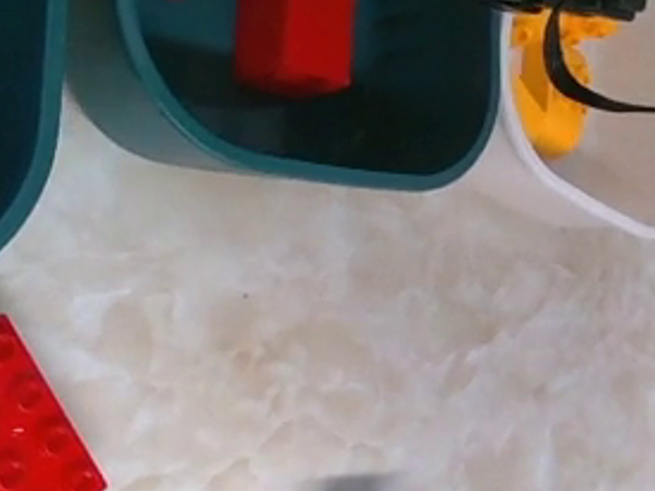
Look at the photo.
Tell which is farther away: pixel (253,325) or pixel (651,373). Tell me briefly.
Pixel (651,373), I'd say.
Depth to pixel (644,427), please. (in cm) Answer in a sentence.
The camera is 53.6 centimeters from pixel (644,427).
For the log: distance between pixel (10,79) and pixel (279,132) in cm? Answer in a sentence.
I'd say 13.4 centimeters.
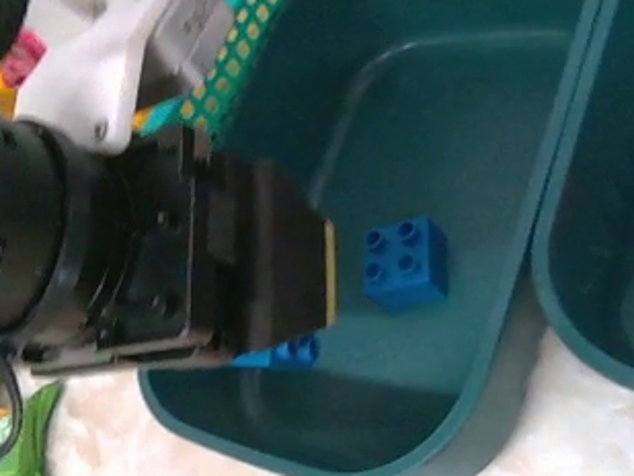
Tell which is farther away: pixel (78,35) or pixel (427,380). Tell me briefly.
Pixel (427,380), I'd say.
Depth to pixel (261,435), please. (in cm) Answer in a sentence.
The camera is 36.2 centimeters from pixel (261,435).
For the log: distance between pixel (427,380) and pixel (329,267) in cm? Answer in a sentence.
I'd say 9.2 centimeters.
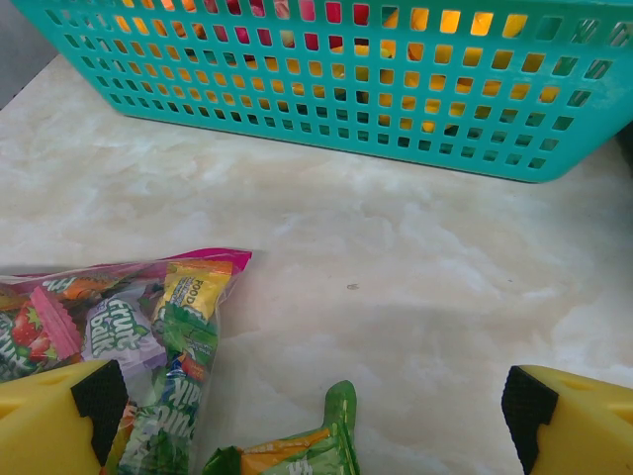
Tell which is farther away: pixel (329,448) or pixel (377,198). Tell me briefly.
Pixel (377,198), I'd say.
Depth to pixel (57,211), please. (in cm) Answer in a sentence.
The camera is 21.5 centimeters from pixel (57,211).
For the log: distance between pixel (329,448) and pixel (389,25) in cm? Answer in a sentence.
I'd say 15.0 centimeters.
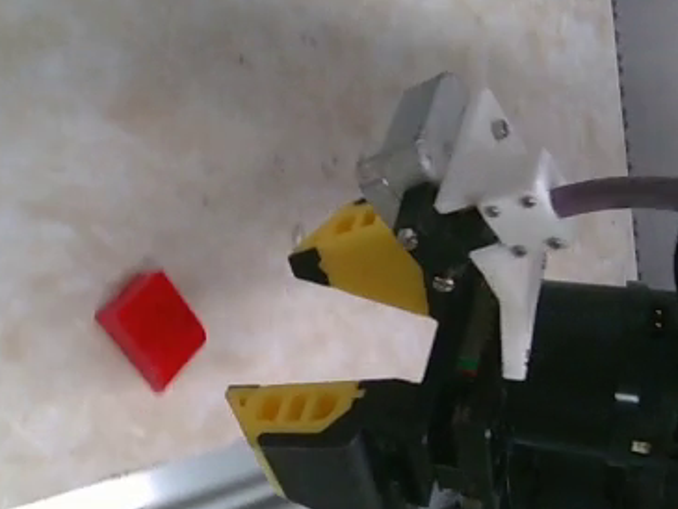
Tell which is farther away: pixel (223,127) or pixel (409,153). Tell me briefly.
Pixel (223,127), I'd say.
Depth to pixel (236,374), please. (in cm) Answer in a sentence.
The camera is 36.6 centimeters from pixel (236,374).
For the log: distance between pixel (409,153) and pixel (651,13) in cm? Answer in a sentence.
I'd say 72.3 centimeters.
